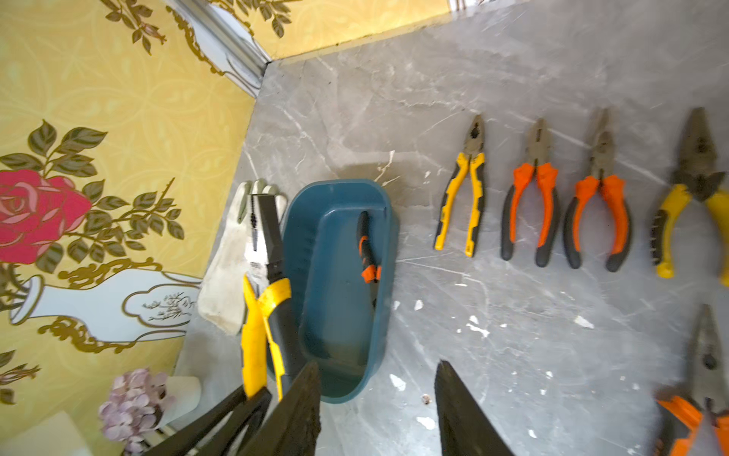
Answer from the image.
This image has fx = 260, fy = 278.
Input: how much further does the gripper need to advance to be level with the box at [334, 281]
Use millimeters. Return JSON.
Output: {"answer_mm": 245}
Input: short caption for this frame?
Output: Sorting pliers into a teal bin
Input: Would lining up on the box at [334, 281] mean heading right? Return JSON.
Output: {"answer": false}
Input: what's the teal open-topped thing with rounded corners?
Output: It's a plastic bin with an orange and black handled tool inside.
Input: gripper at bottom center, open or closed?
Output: Open, fingers apart
